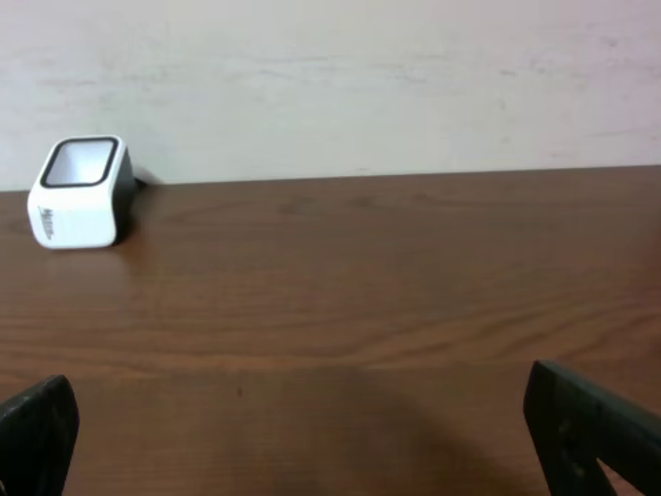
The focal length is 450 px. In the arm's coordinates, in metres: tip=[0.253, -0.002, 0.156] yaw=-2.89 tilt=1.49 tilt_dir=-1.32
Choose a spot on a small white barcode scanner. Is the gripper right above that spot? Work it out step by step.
Small white barcode scanner: pixel (81, 193)
Where the gripper would land: below the image
Offset right in the image ~ -0.214 m
Offset up in the image ~ 0.347 m
Image right, in the arm's axes = (cos(yaw), sin(yaw)) = (cos(-2.89), sin(-2.89)) = (-0.969, -0.249)
Image up, in the arm's axes = (-sin(yaw), cos(yaw)) = (0.249, -0.969)
Move = offset right * image right + offset up * image up = -0.214 * (-0.969, -0.249) + 0.347 * (0.249, -0.969) = (0.294, -0.283) m
Goal = tip + move = (0.253, -0.002) + (0.294, -0.283) = (0.547, -0.285) m
Distance to move = sqrt(0.294**2 + (-0.283)**2) = 0.408 m
Lined up (within 0.02 m)? 0.408 >= 0.02, so no
